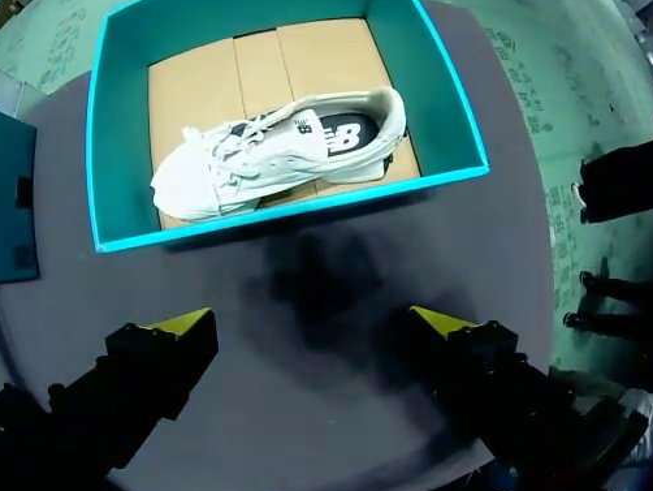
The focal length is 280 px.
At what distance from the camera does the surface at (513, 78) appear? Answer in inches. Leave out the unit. 46.5
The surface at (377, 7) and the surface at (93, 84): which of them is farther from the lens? surface at (377, 7)
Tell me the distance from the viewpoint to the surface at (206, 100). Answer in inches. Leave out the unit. 12.2
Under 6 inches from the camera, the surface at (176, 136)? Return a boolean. false
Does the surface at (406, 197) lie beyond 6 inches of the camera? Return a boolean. true
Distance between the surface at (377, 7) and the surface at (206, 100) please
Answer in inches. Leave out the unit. 10.9
